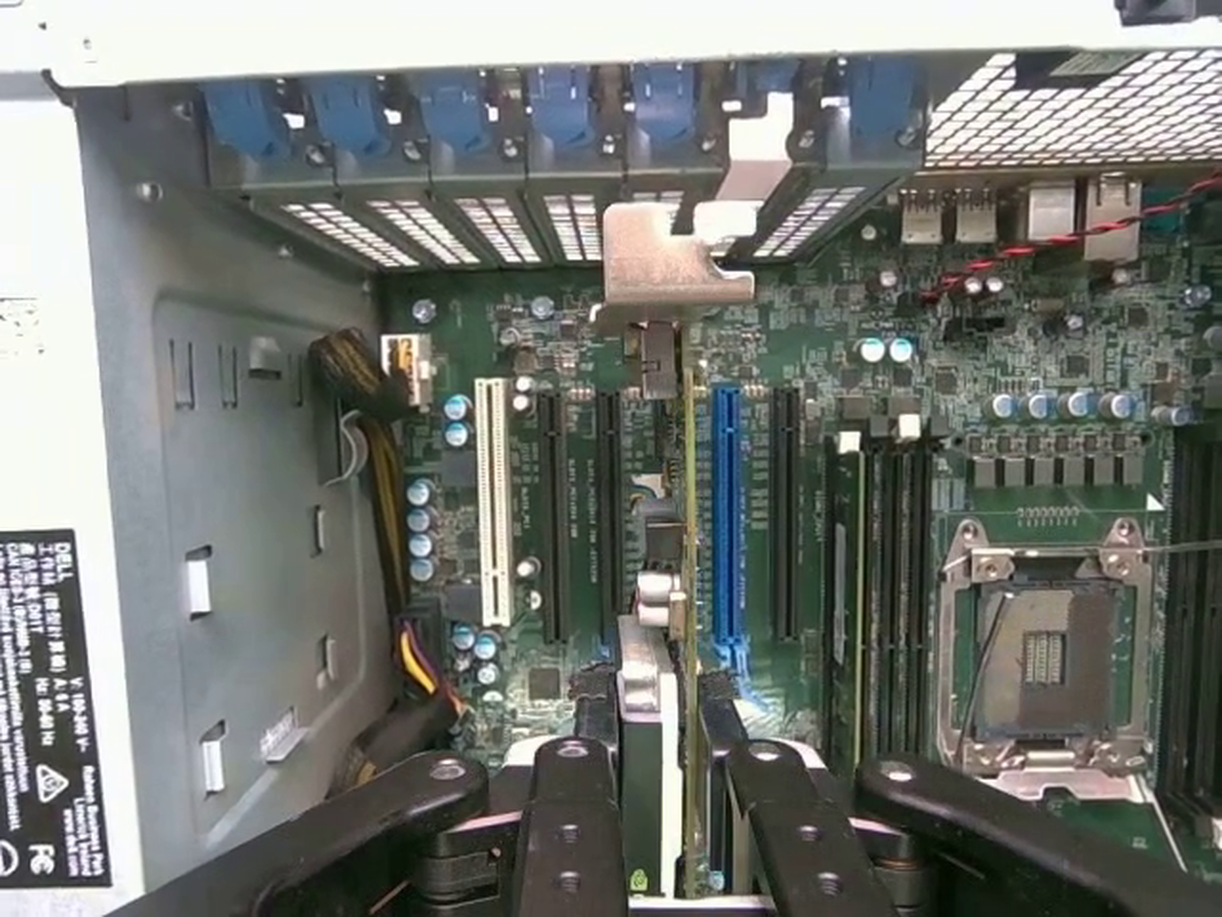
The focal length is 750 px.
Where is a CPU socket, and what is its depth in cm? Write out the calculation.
Pixel: (1054, 616)
Endpoints: (1045, 547), (1045, 789)
Size in the image = 789 - 547 = 242 px
Actual size: about 8.7 cm
Distance from the camera = focal length * actual size / size in the image = 750 * 8.7 / 242 = 27.0 cm
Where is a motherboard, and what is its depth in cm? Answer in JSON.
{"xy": [940, 482], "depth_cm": 26.7}
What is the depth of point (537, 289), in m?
0.264
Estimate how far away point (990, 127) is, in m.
0.190
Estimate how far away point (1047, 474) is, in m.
0.259
